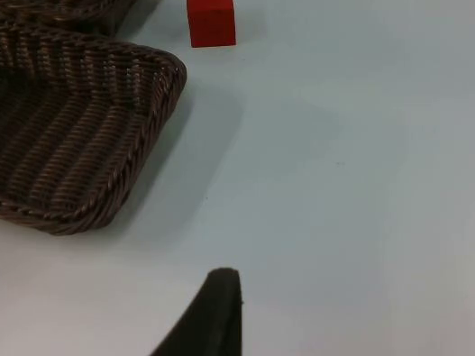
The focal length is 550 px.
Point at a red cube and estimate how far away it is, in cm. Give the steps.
Location: (211, 12)
Edge pixels: (188, 15), (234, 12)
Apparent size = sqrt((234 - 188)**2 + (15 - 12)**2) = 46 px
Physical size ~ 4.7 cm
Depth = focal length * physical size / apparent size = 550 * 4.7 / 46 = 56.2 cm
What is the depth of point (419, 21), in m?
0.63
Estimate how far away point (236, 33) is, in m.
0.61
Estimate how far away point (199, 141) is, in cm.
51.1
